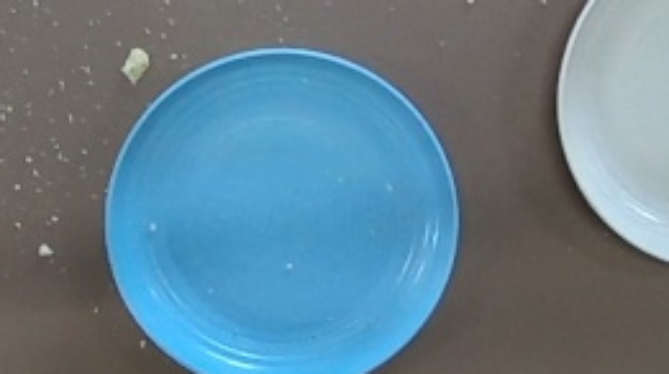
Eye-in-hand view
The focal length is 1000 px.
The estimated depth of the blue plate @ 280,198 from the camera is 57.1 centimeters.
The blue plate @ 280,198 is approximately 19.7 centimeters in width.
